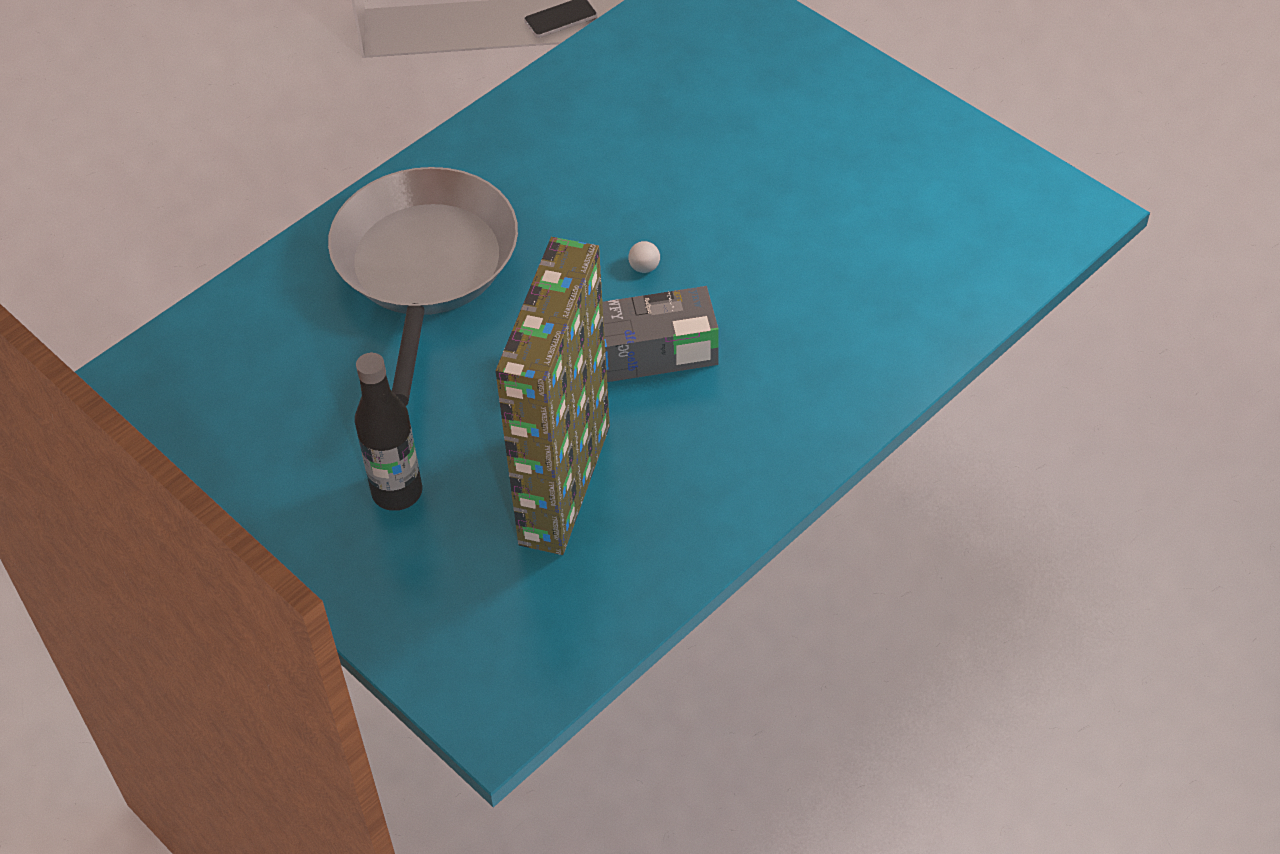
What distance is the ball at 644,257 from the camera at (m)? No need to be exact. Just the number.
2.4

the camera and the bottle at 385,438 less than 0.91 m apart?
No.

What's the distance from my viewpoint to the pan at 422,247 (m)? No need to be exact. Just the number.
2.5

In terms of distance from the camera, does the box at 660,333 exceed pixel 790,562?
No.

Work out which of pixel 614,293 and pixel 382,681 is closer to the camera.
pixel 382,681

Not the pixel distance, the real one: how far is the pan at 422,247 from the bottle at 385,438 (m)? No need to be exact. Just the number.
0.4

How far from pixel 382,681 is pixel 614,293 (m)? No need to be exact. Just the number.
0.6

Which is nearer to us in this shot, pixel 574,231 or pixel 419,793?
pixel 574,231

